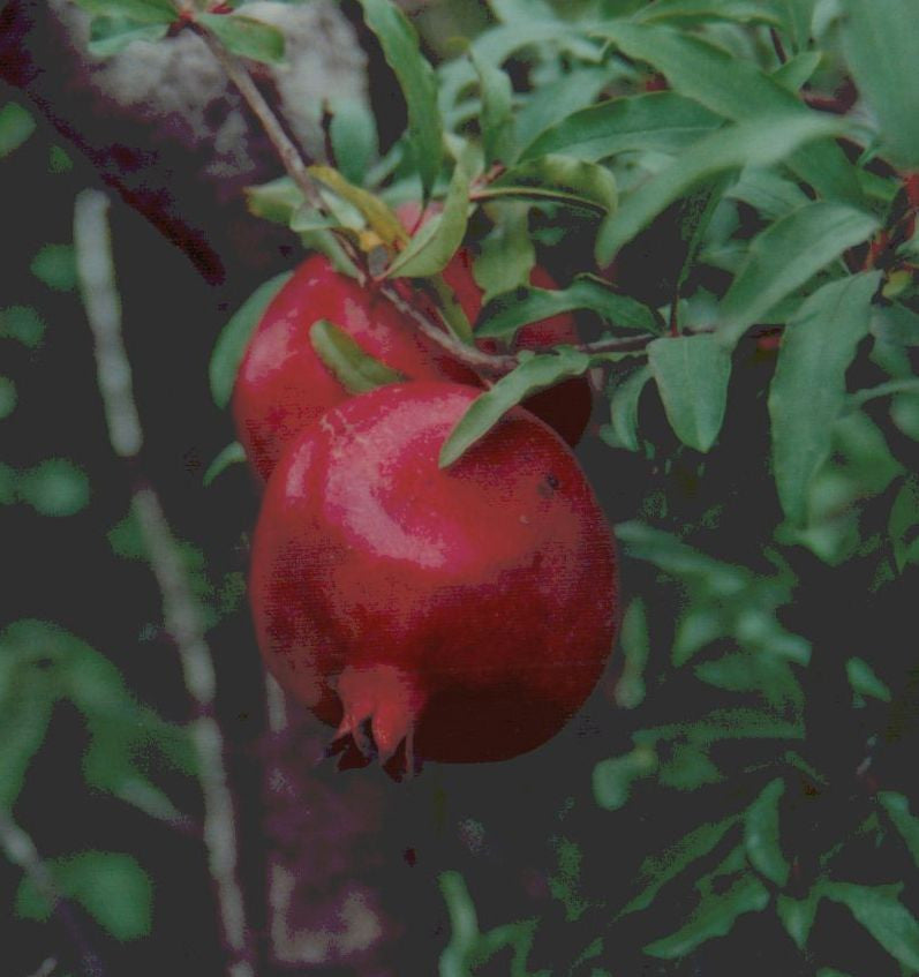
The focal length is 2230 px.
<question>would the ripe pomegranate fruit located at <434, 579> be more than 4 inches across
a: Yes
b: No</question>
<answer>b</answer>
<question>How far off is the green leaf located at <736, 97> from the ripe pomegranate fruit located at <434, 579>?
a: 9.7 inches
b: 5.1 inches</question>
<answer>b</answer>
<question>Work out how far the ripe pomegranate fruit located at <434, 579> is from the camera's viewpoint.
a: 9.7 inches
b: 20.4 inches</question>
<answer>b</answer>
<question>what depth is the green leaf located at <736, 97> at
a: 19.7 inches
b: 4.2 inches
c: 9.1 inches
d: 1.9 inches</question>
<answer>a</answer>
<question>The green leaf located at <736, 97> length?
a: 4.7 inches
b: 1.5 inches
c: 0.9 inches
d: 2.7 inches</question>
<answer>d</answer>
